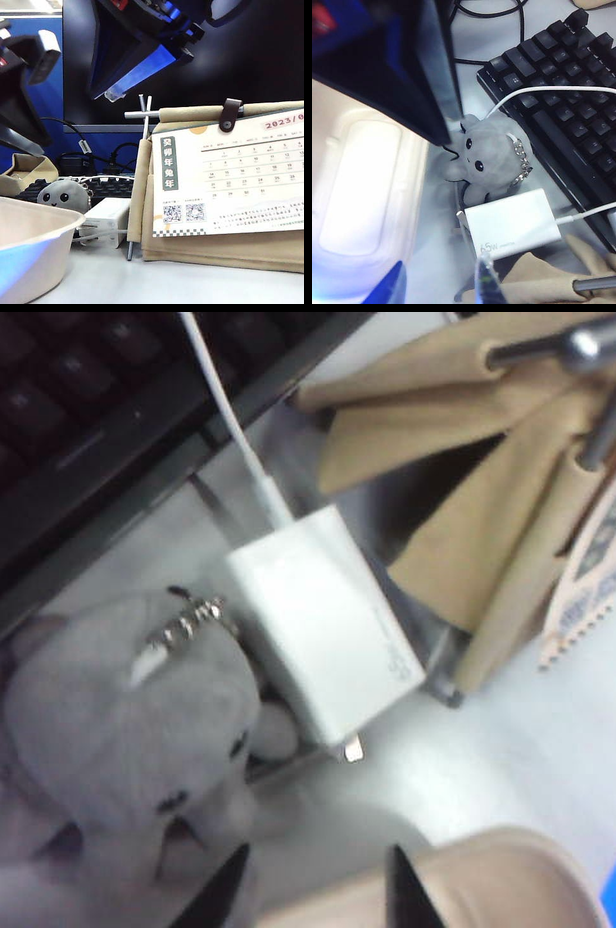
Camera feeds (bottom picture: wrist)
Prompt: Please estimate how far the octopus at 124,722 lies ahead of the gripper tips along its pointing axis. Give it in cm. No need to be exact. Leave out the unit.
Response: 4

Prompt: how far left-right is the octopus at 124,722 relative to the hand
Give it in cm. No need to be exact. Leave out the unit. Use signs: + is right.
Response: -5

